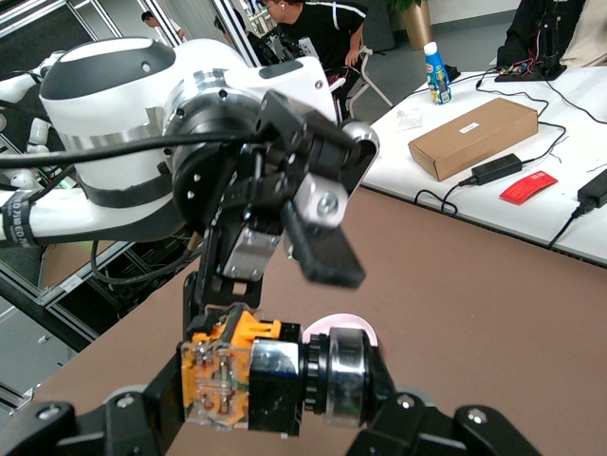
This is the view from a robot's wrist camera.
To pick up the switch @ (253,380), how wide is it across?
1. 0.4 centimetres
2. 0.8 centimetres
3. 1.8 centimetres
3
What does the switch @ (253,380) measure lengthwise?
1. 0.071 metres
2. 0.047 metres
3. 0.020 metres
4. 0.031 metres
4
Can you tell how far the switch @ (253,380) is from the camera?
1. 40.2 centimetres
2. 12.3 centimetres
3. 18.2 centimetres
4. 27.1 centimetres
2
